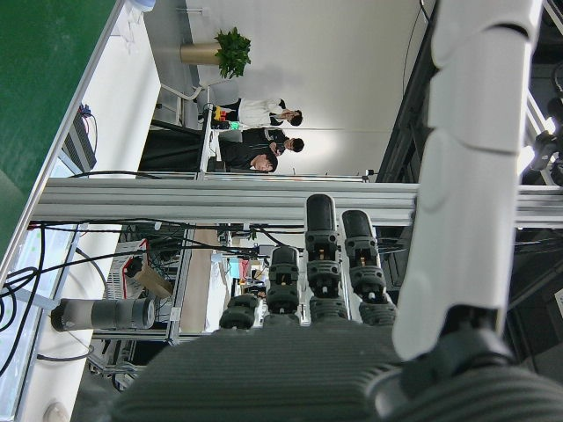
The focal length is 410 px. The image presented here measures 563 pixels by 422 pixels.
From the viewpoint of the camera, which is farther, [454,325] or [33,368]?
[33,368]

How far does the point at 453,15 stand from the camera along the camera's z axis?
0.103 meters

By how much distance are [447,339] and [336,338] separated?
0.105ft

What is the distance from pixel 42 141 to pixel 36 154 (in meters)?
0.019

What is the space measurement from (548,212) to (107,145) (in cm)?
113.3

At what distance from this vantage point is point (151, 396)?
9.8 cm

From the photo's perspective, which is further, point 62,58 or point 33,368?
point 33,368

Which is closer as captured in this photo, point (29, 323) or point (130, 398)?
point (130, 398)

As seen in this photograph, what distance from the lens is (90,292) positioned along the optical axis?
1.153 m

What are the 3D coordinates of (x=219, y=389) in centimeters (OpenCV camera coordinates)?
(-1.5, 4.2, 9.9)

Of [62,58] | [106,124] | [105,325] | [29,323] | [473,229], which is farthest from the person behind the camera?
[106,124]

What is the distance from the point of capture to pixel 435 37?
4.52 inches

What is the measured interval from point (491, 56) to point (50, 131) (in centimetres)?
48.2

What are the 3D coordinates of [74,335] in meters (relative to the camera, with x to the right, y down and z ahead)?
(-0.540, 0.315, 1.055)

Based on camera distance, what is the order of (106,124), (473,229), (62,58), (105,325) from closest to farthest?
(473,229)
(62,58)
(105,325)
(106,124)

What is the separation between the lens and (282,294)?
0.229 meters

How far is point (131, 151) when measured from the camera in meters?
1.431

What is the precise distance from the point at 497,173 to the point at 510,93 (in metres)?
0.019

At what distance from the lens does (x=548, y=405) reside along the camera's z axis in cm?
8.8

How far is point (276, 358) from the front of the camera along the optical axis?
107 millimetres

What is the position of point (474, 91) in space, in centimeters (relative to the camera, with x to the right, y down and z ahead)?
(4.6, -2.9, 9.8)

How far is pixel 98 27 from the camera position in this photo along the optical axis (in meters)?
0.580

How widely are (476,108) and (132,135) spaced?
148.0cm
